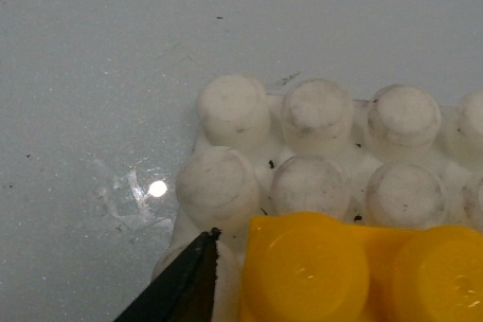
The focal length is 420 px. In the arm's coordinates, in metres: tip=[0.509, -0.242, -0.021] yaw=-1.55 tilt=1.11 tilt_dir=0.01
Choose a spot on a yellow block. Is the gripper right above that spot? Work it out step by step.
Yellow block: at (376, 289)
Where the gripper would land: (340, 226)
Offset right in the image ≈ 0.007 m
Offset up in the image ≈ -0.015 m
Image right, in the arm's axes = (cos(yaw), sin(yaw)) = (cos(-1.55), sin(-1.55)) = (0.021, -1.000)
Image up, in the arm's axes = (-sin(yaw), cos(yaw)) = (1.000, 0.021)
Move = offset right · image right + offset up · image up = 0.007 · (0.021, -1.000) + (-0.015) · (1.000, 0.021) = (-0.015, -0.007) m
Target = tip + move = (0.509, -0.242) + (-0.015, -0.007) = (0.494, -0.249) m
Length of the move = √((-0.015)² + (-0.007)²) = 0.017 m
Lined up (within 0.02 m)? 0.017 < 0.02, so yes
